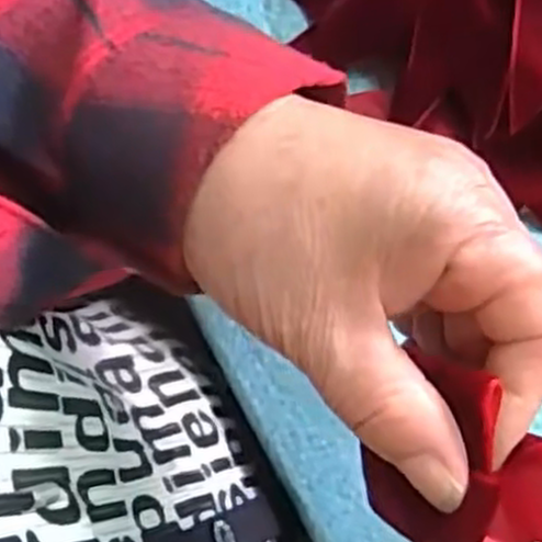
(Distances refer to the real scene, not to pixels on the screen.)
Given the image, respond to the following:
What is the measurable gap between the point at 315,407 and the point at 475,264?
15.5cm

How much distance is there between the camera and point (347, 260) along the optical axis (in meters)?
0.206

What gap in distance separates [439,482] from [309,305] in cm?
5.4

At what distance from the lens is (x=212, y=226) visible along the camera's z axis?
212 millimetres

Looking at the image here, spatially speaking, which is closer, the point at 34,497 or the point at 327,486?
the point at 34,497

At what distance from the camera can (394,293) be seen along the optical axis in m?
0.211

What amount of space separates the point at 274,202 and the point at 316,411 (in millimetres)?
157

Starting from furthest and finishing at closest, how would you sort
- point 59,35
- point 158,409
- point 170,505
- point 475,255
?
point 158,409
point 170,505
point 59,35
point 475,255

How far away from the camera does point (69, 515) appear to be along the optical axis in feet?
0.768

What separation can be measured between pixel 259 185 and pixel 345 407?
0.058 metres

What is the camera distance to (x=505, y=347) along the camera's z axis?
0.692ft

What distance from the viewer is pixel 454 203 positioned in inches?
7.97

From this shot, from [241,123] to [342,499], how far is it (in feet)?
0.589

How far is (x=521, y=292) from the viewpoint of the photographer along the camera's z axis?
204 millimetres

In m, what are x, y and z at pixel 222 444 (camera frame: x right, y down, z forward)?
(-0.019, 0.068, 0.341)

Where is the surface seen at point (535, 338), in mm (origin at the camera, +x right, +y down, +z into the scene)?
(65, 17, 207)

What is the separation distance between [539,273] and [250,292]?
70 mm

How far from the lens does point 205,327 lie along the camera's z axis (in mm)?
353

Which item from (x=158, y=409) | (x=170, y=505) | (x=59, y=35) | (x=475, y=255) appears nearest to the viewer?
(x=475, y=255)

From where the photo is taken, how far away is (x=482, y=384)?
0.208 m

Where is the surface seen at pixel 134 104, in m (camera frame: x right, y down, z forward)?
(-0.033, -0.041, 0.218)

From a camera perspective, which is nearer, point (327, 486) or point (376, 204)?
point (376, 204)
